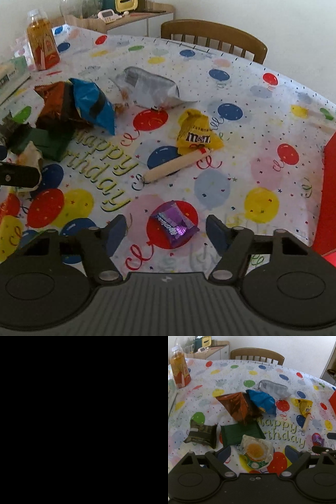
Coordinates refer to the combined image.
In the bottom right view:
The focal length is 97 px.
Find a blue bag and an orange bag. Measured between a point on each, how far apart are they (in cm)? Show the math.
Blue bag: at (261, 400), depth ~ 21.1 cm
Orange bag: at (234, 406), depth ~ 19.8 cm
Difference in the image plane ~ 5.9 cm
Depth difference = 21.1 - 19.8 = 1.3 cm
Distance = sqrt(difference in the image plane**2 + depth difference**2) = sqrt(5.9**2 + 1.3**2) = 6.0 cm
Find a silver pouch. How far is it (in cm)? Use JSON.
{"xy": [273, 389], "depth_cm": 28.5}
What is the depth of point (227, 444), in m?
0.179
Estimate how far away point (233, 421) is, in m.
0.220
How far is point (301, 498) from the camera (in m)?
0.037
